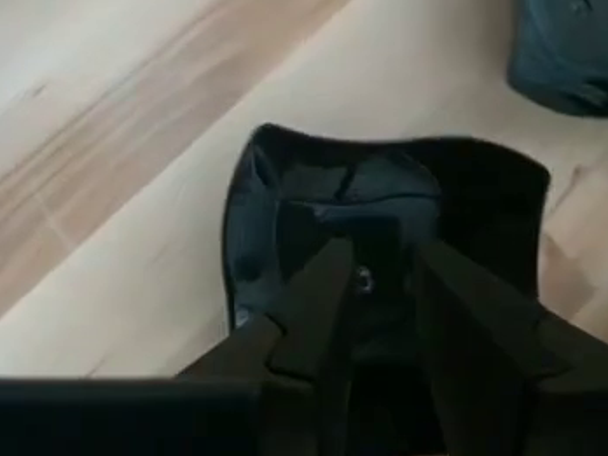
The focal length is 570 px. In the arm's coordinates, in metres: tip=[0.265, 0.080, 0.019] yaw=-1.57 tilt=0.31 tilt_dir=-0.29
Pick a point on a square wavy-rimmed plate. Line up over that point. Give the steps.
Square wavy-rimmed plate: pixel (374, 228)
Spot straight below the gripper: (367, 241)
Offset right in the picture ≈ 0.001 m
Offset up in the picture ≈ 0.004 m
Picture right, in the arm's axes = (cos(yaw), sin(yaw)) = (cos(-1.57), sin(-1.57)) = (0.001, -1.000)
Picture up, in the arm's axes = (-sin(yaw), cos(yaw)) = (1.000, 0.001)
Move = offset right · picture right + offset up · picture up = 0.001 · (0.001, -1.000) + 0.004 · (1.000, 0.001) = (0.004, -0.001) m
New position = tip + move = (0.265, 0.080) + (0.004, -0.001) = (0.269, 0.079) m
Length of the move = √(0.004² + (-0.001)²) = 0.004 m
Already lined up (within 0.02 m)? 0.004 < 0.02, so yes
